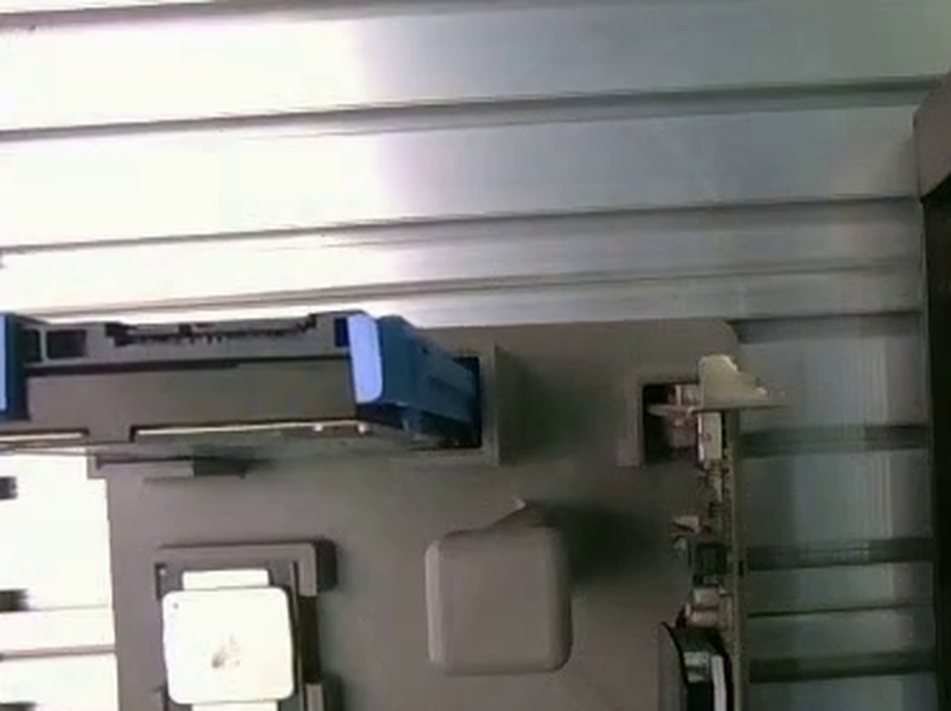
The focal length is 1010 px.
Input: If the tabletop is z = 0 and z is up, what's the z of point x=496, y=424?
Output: Its height is 2 in.
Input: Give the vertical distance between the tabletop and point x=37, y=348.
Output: Its height is 6 in.
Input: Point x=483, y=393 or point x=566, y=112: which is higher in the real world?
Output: It's point x=483, y=393.
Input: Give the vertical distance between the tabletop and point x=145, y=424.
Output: Its height is 6 in.
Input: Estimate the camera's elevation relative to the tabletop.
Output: The camera is at 14 in.
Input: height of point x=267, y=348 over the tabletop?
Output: Its height is 6 in.
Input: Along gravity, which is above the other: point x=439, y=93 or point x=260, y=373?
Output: Point x=260, y=373 is higher.
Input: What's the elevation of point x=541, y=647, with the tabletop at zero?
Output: Its height is 6 in.
